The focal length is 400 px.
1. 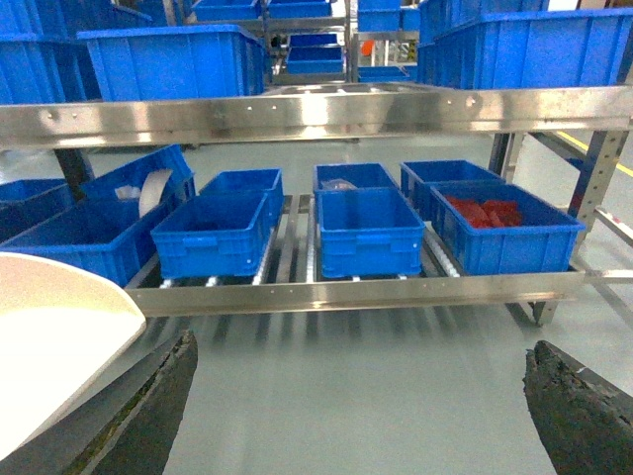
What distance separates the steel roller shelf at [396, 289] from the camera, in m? 1.197
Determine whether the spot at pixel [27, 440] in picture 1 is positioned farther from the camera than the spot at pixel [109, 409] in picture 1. Yes
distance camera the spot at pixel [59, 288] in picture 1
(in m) 0.293
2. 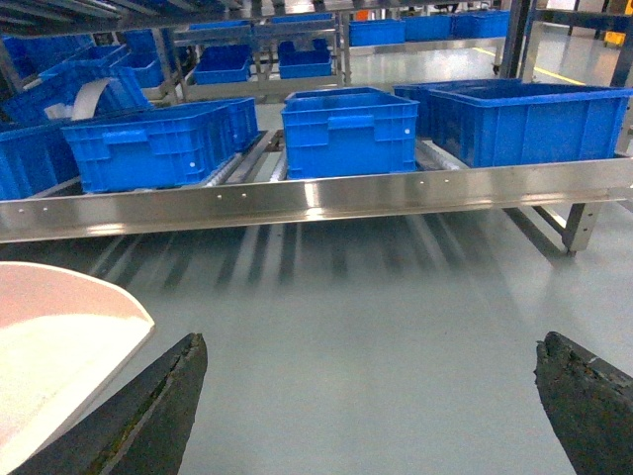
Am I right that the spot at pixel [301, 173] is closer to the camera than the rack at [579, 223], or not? Yes
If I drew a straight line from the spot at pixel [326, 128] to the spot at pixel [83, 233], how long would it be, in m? 0.624
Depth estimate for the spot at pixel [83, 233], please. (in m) 0.927
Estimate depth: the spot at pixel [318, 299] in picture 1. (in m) 1.200
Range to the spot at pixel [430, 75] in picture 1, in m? 1.441
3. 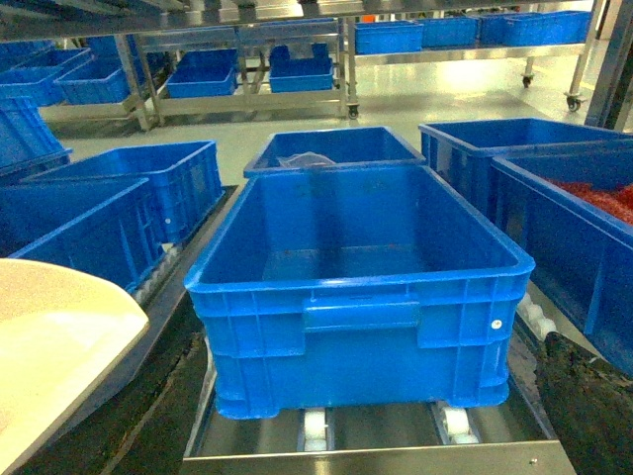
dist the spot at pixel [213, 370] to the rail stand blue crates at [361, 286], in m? 0.270
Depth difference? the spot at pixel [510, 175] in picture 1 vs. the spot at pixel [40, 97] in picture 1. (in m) 0.897
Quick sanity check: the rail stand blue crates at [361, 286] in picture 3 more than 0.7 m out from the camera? No
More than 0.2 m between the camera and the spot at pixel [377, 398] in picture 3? Yes
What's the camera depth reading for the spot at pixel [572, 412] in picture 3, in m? 0.080
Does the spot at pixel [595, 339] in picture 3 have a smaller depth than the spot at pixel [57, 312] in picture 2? No
